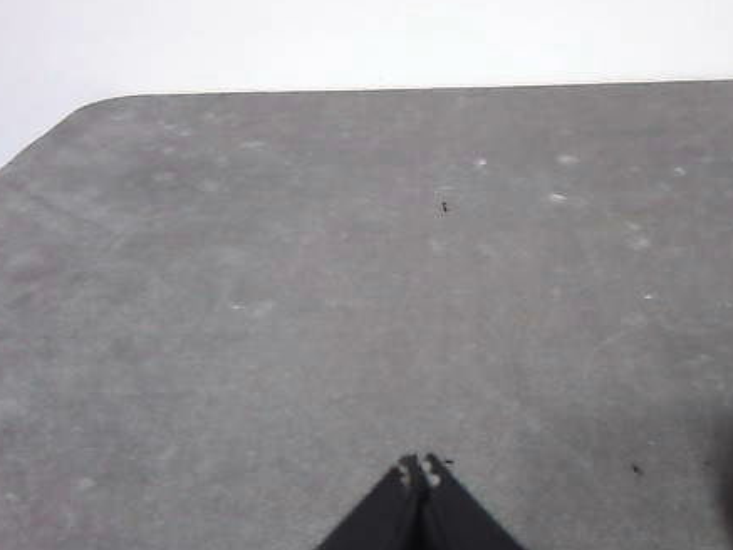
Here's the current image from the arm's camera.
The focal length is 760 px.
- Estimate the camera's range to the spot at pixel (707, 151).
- Seen from the camera, the spot at pixel (707, 151) lies at a depth of 58.0cm.
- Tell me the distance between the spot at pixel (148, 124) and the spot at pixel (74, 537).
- The real-world distance between the spot at pixel (148, 124) and the spot at pixel (74, 537) is approximately 51.2cm.
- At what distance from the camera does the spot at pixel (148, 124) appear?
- Measured from the camera, the spot at pixel (148, 124) is 72.6cm away.
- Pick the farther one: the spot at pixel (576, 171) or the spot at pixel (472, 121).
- Seen from the camera, of the spot at pixel (576, 171) and the spot at pixel (472, 121) the further one is the spot at pixel (472, 121).
